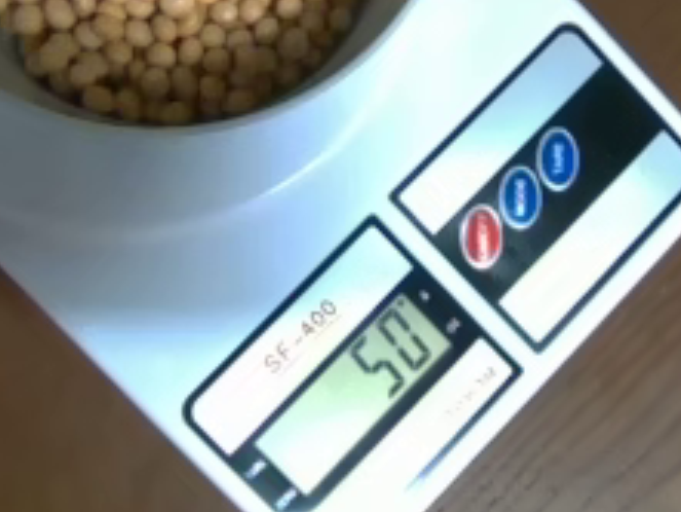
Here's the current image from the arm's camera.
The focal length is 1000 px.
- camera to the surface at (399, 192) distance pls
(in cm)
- The depth is 25 cm.
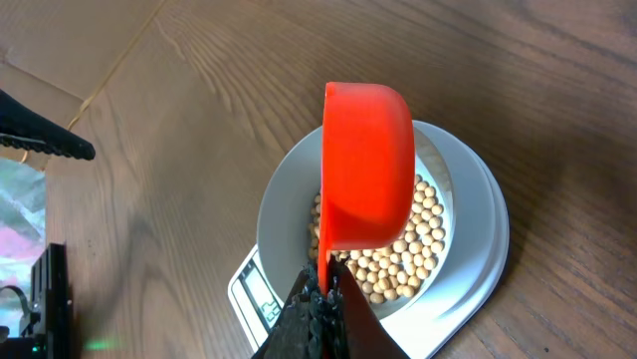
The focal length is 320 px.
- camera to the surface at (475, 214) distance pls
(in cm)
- The depth is 18 cm.
